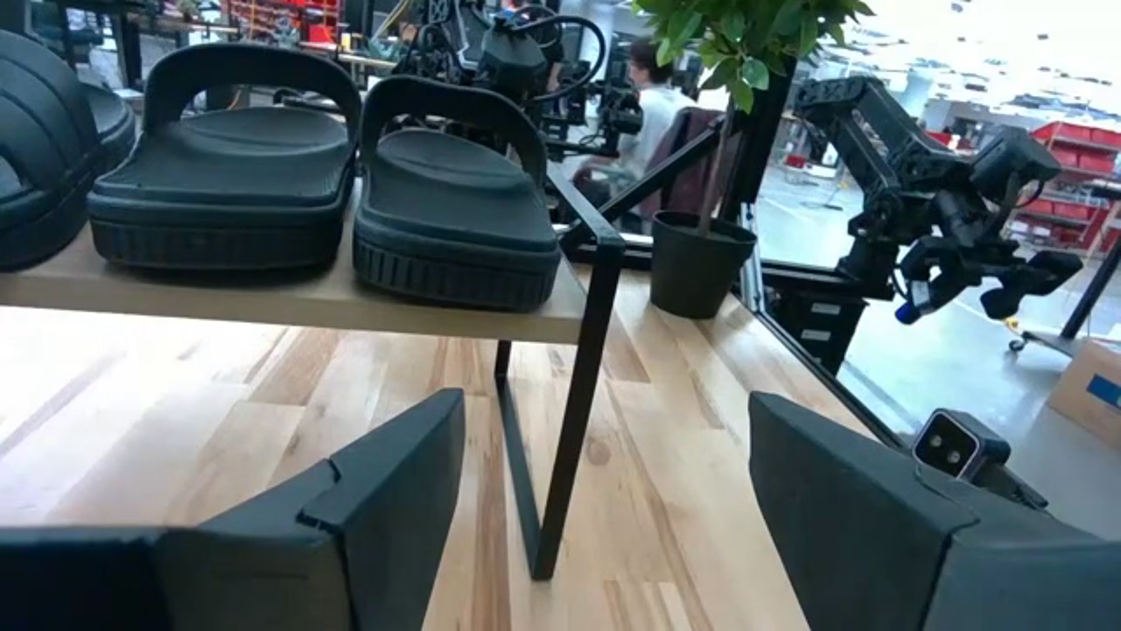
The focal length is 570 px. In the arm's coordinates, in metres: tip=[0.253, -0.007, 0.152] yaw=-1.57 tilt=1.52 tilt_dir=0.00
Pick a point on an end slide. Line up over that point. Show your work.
End slide: at (459, 193)
Spot straight below the gripper: below the image
Offset right in the image: about -0.061 m
Offset up in the image: about 0.166 m
Image right, in the arm's axes = (cos(yaw), sin(yaw)) = (cos(-1.57), sin(-1.57)) = (0.001, -1.000)
Image up, in the arm's axes = (-sin(yaw), cos(yaw)) = (1.000, 0.001)
Move = offset right * image right + offset up * image up = -0.061 * (0.001, -1.000) + 0.166 * (1.000, 0.001) = (0.166, 0.061) m
Goal = tip + move = (0.253, -0.007) + (0.166, 0.061) = (0.419, 0.054) m
Distance to move = sqrt(0.166^2 + 0.061^2) = 0.177 m
Lined up already (within 0.02 m)? 0.177 >= 0.02, so no
